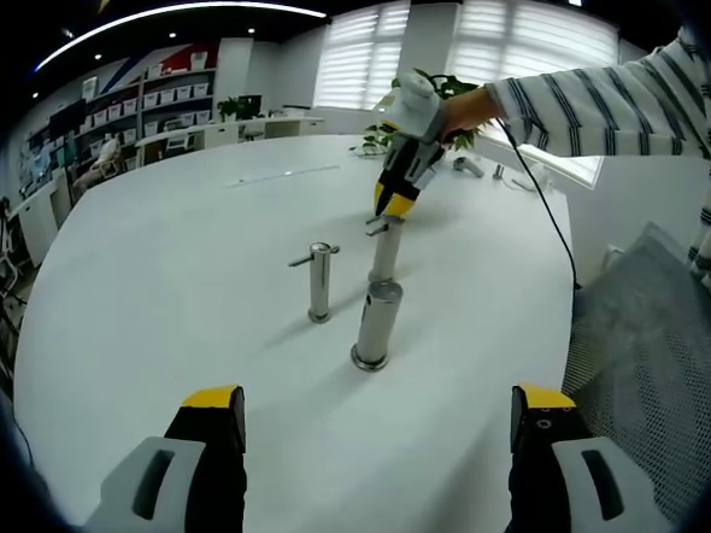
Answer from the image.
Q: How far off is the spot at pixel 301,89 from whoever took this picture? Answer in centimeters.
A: I'd estimate 376.7 centimeters.
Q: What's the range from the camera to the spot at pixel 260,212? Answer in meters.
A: Roughly 0.350 meters.
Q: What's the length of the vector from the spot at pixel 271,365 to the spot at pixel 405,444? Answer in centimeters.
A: Looks like 10.1 centimeters.
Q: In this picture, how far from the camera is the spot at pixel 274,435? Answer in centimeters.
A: The spot at pixel 274,435 sits about 11.8 centimeters away.
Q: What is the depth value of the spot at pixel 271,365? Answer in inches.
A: Its depth is about 6.2 inches.
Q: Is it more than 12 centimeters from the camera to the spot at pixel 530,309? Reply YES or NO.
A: YES
